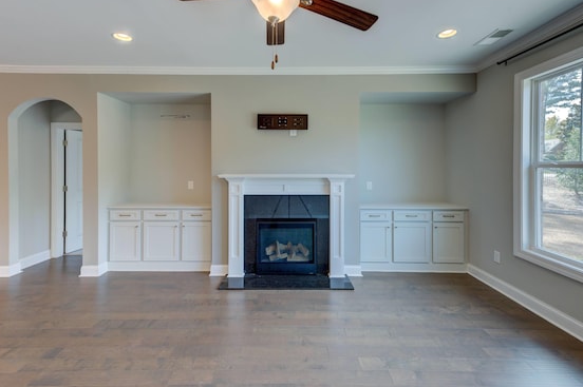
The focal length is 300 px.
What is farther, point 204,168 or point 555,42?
point 204,168

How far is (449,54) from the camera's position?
335 centimetres

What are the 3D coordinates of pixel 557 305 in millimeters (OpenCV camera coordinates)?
(2335, 980, 2754)

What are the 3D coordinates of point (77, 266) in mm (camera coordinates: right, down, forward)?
(-3009, 1017, 4271)

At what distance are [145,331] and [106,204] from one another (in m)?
2.12

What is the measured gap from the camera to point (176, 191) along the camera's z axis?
452 cm

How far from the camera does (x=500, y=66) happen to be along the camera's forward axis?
3.36 m

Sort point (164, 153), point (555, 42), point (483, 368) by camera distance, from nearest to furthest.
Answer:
point (483, 368) → point (555, 42) → point (164, 153)

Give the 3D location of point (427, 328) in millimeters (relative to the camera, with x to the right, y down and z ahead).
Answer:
(1161, 1154, 2675)

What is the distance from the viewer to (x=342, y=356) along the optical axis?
2.27 metres

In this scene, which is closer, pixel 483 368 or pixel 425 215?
pixel 483 368

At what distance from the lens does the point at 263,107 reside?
3.87 meters

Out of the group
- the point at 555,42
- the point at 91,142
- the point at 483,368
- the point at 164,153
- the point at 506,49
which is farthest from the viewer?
the point at 164,153

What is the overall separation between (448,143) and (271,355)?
377 cm

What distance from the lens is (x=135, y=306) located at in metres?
3.07

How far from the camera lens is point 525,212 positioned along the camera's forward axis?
10.2 feet

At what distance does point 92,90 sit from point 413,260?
4.72 m

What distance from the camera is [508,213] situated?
131 inches

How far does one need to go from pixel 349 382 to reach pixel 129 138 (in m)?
4.20

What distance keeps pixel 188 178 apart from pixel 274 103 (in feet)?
5.70

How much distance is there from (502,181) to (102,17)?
4.24m

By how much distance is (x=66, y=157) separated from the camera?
472cm

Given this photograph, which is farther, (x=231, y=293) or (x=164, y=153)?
(x=164, y=153)
